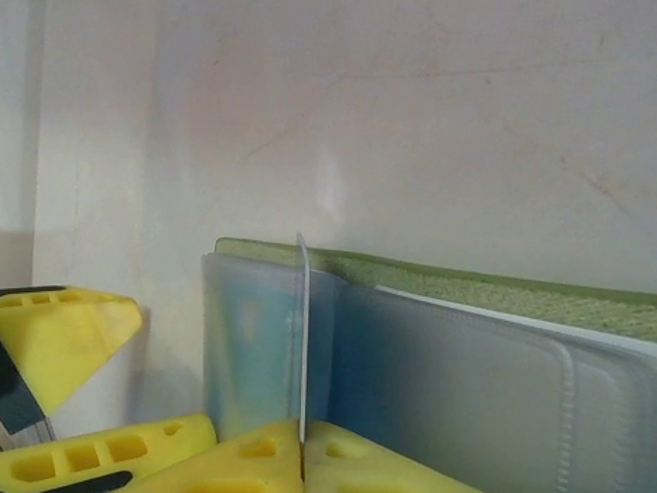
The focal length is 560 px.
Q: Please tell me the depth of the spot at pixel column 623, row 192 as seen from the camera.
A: 8.1 centimeters
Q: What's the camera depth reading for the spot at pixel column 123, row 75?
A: 29.5 centimeters
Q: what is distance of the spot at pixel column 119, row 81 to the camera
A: 30.0 centimeters
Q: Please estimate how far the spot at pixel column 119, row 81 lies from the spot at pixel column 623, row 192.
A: 28.2 centimeters
